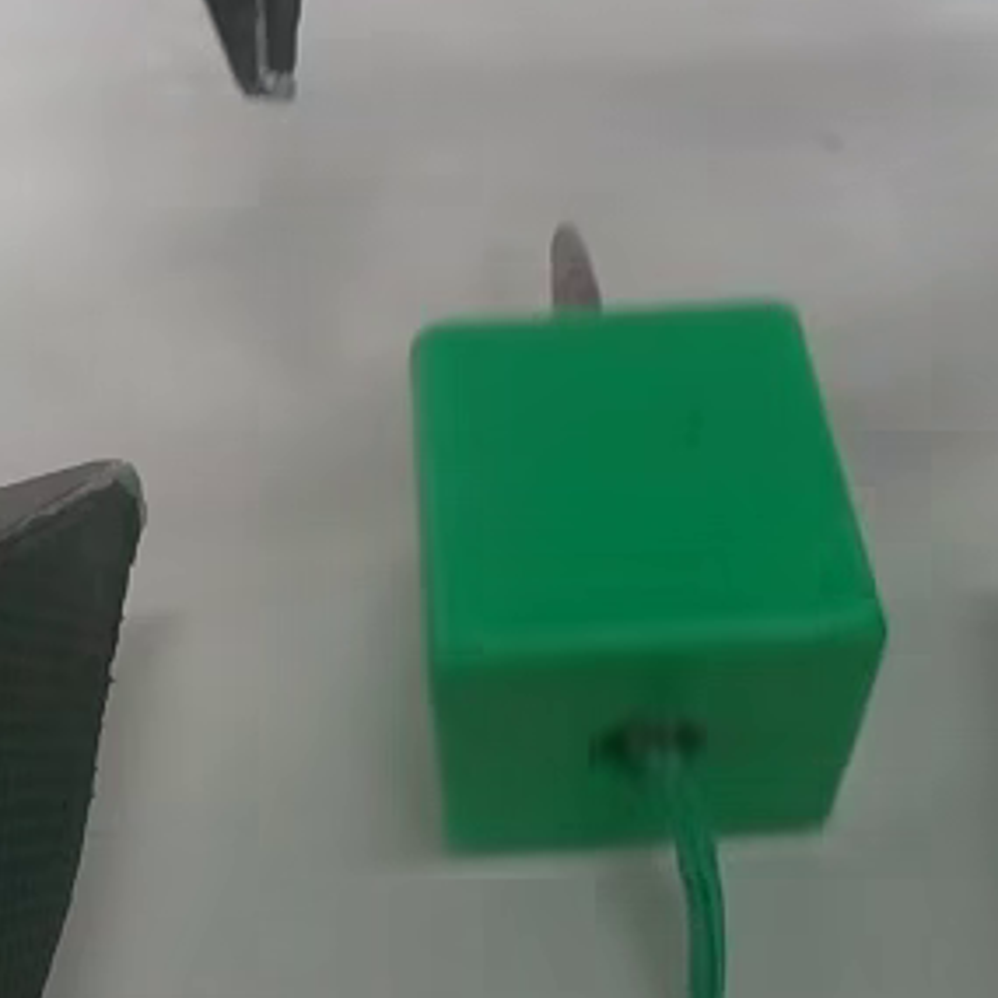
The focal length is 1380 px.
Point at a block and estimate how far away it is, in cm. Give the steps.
Position in the image: (642, 548)
Endpoints: (425, 592), (865, 557)
Span in the image = sqrt((865 - 425)^2 + (592 - 557)^2) = 441 px
Real span: about 2.8 cm
Distance from the camera = focal length * real span / span in the image = 1380 * 2.8 / 441 = 8.8 cm
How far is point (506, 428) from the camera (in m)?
0.097
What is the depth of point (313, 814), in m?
0.104
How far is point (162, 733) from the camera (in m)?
0.109
